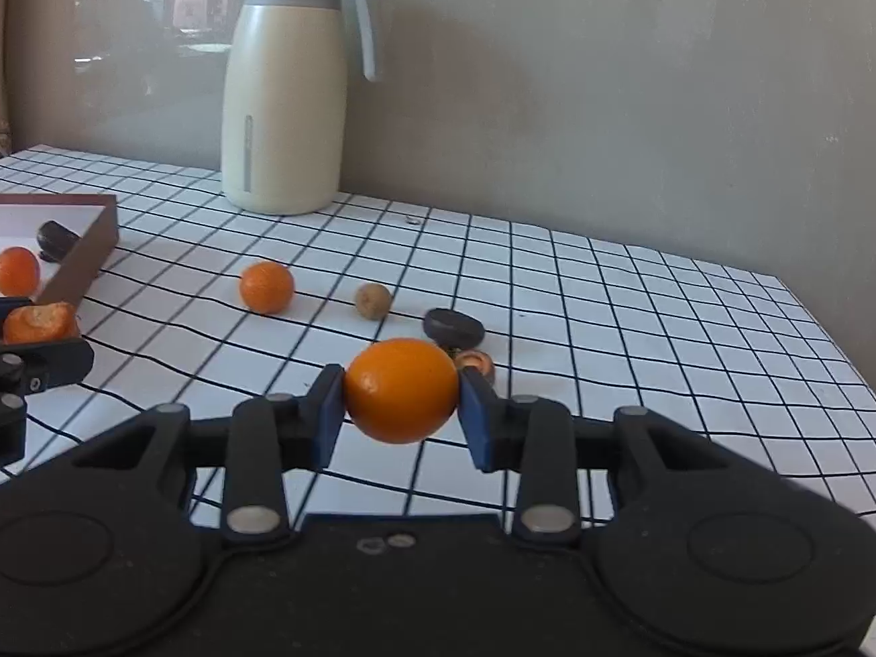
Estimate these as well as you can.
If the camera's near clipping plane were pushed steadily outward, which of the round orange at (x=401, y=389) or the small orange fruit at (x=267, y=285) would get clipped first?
the round orange

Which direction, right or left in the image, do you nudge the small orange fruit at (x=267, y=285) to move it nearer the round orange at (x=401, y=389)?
right

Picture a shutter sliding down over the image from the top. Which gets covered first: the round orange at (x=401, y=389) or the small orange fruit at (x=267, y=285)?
the small orange fruit

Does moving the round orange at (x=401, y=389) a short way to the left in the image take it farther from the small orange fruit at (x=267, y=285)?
no

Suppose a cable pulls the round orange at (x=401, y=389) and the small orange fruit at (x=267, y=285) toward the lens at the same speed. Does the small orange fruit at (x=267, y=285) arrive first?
no

